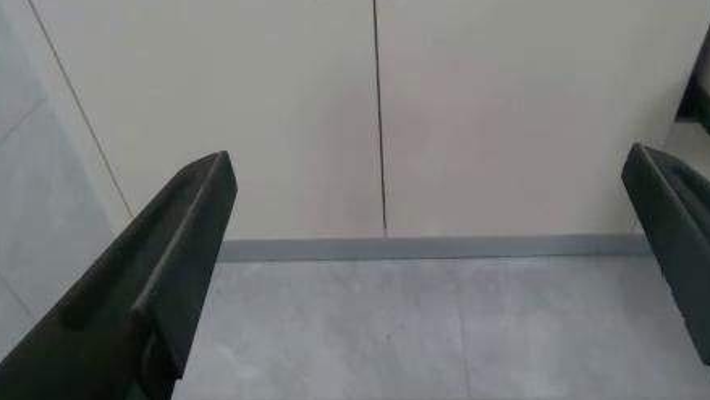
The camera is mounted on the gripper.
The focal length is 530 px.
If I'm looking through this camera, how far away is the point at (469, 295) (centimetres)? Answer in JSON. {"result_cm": 94.8}
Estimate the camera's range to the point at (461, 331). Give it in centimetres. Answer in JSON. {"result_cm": 89.9}
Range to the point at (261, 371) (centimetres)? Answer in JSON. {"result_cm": 87.2}
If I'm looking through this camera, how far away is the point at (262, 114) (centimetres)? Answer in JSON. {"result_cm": 74.3}
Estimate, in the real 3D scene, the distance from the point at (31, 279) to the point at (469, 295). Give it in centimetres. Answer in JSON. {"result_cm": 67.3}
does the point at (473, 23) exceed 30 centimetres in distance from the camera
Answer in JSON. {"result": true}
